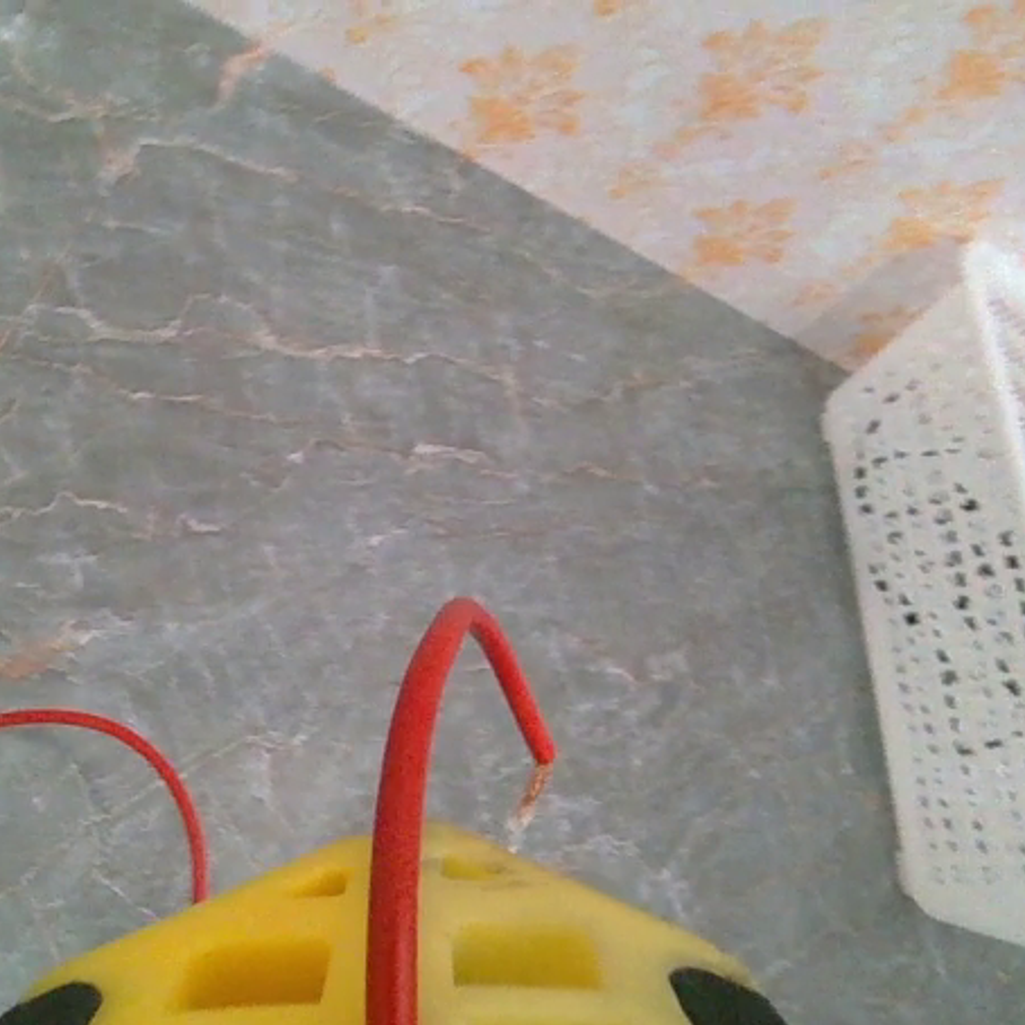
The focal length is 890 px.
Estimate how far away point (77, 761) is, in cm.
22.4
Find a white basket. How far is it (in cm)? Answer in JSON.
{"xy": [978, 439], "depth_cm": 39.6}
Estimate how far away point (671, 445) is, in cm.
41.2
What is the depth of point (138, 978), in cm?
6.3
